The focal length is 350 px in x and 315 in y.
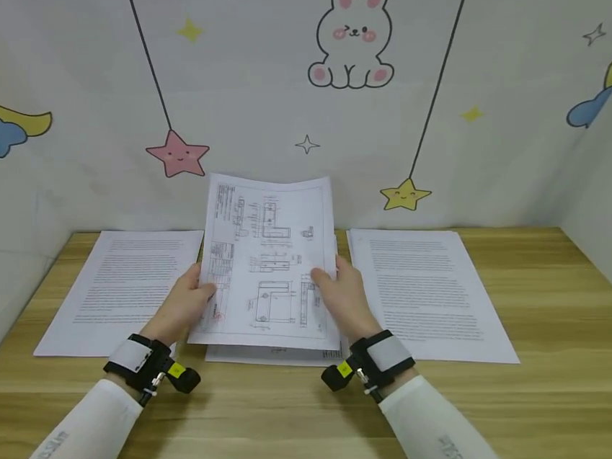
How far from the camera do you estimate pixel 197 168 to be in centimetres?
60.2

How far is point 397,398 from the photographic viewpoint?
1.322 ft

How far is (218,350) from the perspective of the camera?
517mm

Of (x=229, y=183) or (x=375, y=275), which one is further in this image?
(x=375, y=275)

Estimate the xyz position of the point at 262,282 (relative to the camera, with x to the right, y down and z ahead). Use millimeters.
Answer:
(-66, 90, 530)

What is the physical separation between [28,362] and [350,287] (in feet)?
1.613

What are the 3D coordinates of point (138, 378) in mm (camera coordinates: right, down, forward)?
(-191, 189, 384)

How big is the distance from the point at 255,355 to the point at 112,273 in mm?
324

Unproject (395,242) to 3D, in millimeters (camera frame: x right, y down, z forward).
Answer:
(173, 29, 716)

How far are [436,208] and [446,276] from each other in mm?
143

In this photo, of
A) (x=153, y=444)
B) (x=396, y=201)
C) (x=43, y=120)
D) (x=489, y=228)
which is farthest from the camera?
(x=489, y=228)

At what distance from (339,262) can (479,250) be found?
1.076 ft

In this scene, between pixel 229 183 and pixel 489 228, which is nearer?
pixel 229 183

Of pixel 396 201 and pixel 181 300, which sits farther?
pixel 396 201

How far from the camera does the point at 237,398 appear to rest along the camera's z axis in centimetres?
46.8

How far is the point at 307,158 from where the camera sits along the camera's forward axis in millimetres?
616

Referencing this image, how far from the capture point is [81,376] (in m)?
0.489

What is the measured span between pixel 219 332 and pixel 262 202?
24.0 centimetres

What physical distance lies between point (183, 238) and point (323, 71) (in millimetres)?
445

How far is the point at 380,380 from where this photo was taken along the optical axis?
41.5 cm

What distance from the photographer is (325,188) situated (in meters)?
0.583

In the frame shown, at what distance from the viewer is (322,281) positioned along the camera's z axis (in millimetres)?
499

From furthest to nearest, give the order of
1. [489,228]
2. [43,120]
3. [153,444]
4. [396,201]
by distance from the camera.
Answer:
[489,228]
[396,201]
[43,120]
[153,444]
